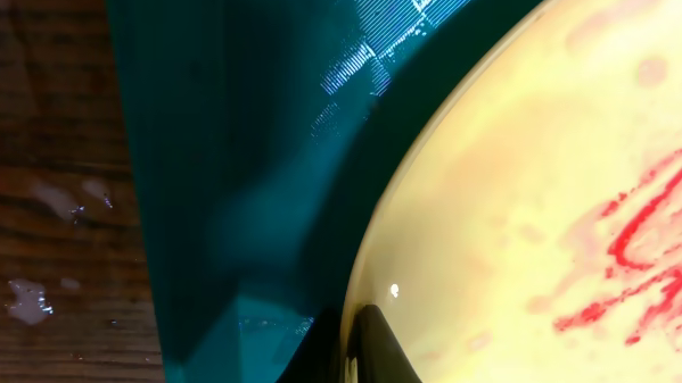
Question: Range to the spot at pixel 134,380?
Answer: About 10.5 cm from the camera.

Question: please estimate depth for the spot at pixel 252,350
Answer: 10.2 cm, roughly.

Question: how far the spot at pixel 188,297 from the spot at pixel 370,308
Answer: 4.7 cm or so.

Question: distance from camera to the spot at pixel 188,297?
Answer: Looks like 9.5 cm.

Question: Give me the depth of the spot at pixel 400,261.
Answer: Maybe 9.4 cm.

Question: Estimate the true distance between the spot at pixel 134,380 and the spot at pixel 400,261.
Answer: 8.2 cm or so.

